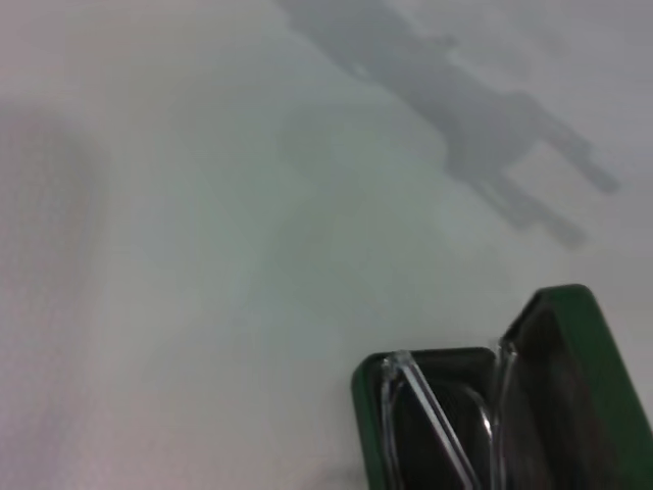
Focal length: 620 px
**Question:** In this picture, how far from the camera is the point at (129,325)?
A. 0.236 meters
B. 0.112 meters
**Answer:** A

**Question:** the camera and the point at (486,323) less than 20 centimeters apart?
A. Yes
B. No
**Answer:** B

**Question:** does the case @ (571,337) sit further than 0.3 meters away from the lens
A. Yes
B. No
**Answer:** B

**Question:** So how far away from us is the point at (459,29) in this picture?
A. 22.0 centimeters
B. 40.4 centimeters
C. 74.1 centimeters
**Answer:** B

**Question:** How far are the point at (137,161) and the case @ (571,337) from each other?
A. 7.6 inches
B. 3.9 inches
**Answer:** A

